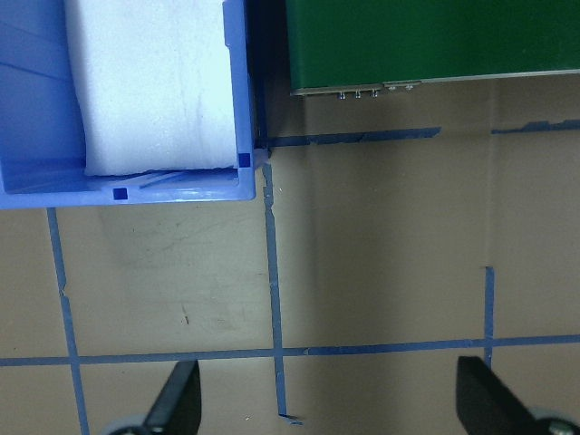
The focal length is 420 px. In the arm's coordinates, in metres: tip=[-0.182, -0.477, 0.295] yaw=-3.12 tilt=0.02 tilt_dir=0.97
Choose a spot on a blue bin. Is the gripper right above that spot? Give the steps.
Blue bin: at (41, 124)
Going straight down, the gripper lands at: (309, 235)
Gap right in the image ~ -0.231 m
Gap up in the image ~ 0.117 m
Image right, in the arm's axes = (cos(yaw), sin(yaw)) = (cos(-3.12), sin(-3.12)) = (-1.000, -0.022)
Image up, in the arm's axes = (-sin(yaw), cos(yaw)) = (0.022, -1.000)
Move = gap right * image right + gap up * image up = -0.231 * (-1.000, -0.022) + 0.117 * (0.022, -1.000) = (0.234, -0.112) m
Target = tip + move = (-0.182, -0.477) + (0.234, -0.112) = (0.052, -0.589) m
Distance to move = sqrt(0.234**2 + (-0.112)**2) = 0.259 m
Lined up (within 0.02 m)? 0.259 >= 0.02, so no
